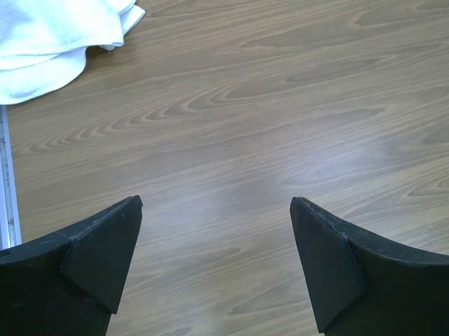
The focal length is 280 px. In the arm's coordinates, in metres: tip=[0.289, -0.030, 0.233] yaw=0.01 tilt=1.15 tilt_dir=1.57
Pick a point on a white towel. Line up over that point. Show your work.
White towel: pixel (47, 35)
Where the gripper would land: (221, 227)
Error right in the image ≈ -0.245 m
Error up in the image ≈ 0.266 m
Image right, in the arm's axes = (cos(yaw), sin(yaw)) = (cos(0.01), sin(0.01)) = (1.000, 0.010)
Image up, in the arm's axes = (-sin(yaw), cos(yaw)) = (-0.010, 1.000)
Move = error right * image right + error up * image up = -0.245 * (1.000, 0.010) + 0.266 * (-0.010, 1.000) = (-0.248, 0.264) m
Goal = tip + move = (0.289, -0.030) + (-0.248, 0.264) = (0.041, 0.234) m
Distance to move = sqrt((-0.248)^2 + 0.264^2) = 0.362 m
Lined up to begin with (within 0.02 m)? 0.362 >= 0.02, so no
